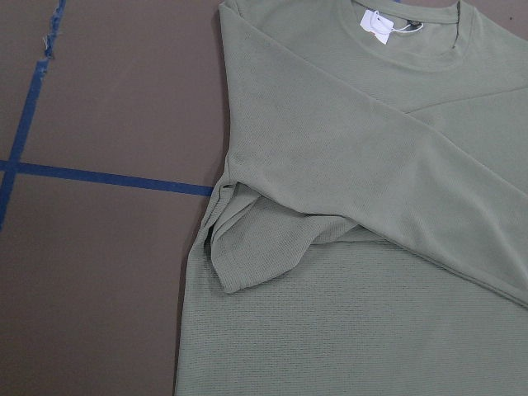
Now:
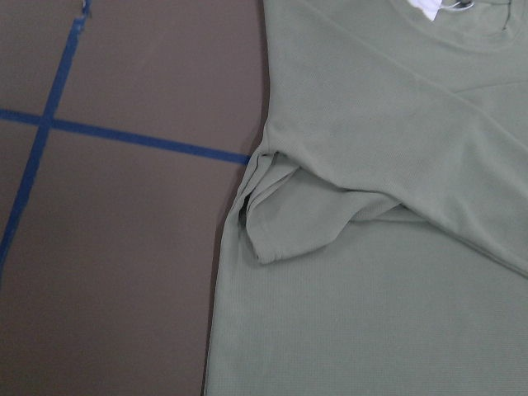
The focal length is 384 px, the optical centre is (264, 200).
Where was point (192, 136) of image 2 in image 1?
[155, 172]
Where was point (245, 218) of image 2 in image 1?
[210, 249]
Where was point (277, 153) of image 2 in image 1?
[238, 183]
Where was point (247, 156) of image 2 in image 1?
[210, 188]
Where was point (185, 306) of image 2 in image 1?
[154, 339]
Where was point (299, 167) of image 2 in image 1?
[260, 195]
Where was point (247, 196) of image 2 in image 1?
[211, 228]
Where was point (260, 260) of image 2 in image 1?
[225, 290]
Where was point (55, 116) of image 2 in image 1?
[21, 160]
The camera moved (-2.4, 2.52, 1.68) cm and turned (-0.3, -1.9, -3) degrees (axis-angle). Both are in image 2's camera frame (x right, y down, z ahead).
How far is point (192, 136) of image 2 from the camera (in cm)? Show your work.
Same point in image 1: (155, 172)
Lens distortion: small
With the camera's turn undone = (155, 172) rotated by (0.3, 1.9, 3) degrees = (170, 165)
Shift in y = 165 - 136 = 29 px
Pixels from centre = 165 - 200 = -35 px
Depth = (focal length × move down - pixels from centre × move ahead) / shift = (384 × 2.52 - (-35) × 1.68) / 29 = (967.68 - (-58.8)) / 29 = 1026.48 / 29 = 35.4 cm
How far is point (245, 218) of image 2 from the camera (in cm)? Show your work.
Same point in image 1: (210, 249)
Lens distortion: small
With the camera's turn undone = (210, 249) rotated by (0.3, 1.9, 3) degrees = (221, 244)
Shift in y = 244 - 218 = 26 px
Pixels from centre = 244 - 200 = 44 px
Depth = (focal length × move down - pixels from centre × move ahead) / shift = (384 × 2.52 - 44 × 1.68) / 26 = (967.68 - 73.92) / 26 = 893.76 / 26 = 34.4 cm
